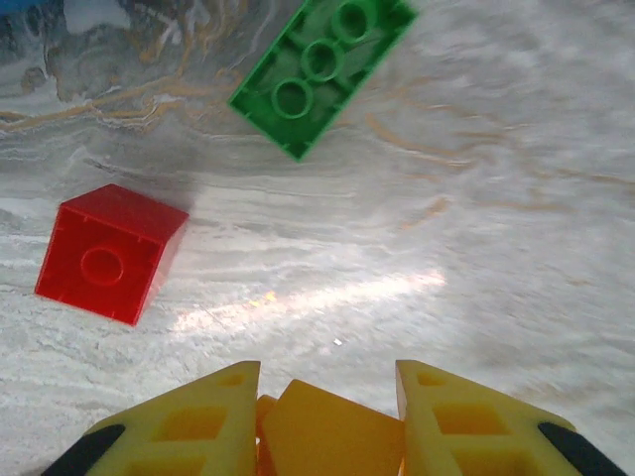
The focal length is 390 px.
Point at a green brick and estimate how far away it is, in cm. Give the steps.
Location: (329, 49)
Opposite edges: (284, 28), (359, 88)
Size in the image = √((359 - 284)² + (88 - 28)²) = 96 px
Physical size ≈ 3.1 cm
Distance = focal length × physical size / size in the image = 390 × 3.1 / 96 = 12.6 cm
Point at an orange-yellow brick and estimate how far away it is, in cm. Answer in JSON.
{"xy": [318, 433], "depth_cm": 8.2}
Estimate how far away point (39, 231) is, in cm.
15.5
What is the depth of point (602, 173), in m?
0.176
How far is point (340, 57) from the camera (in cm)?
12.9
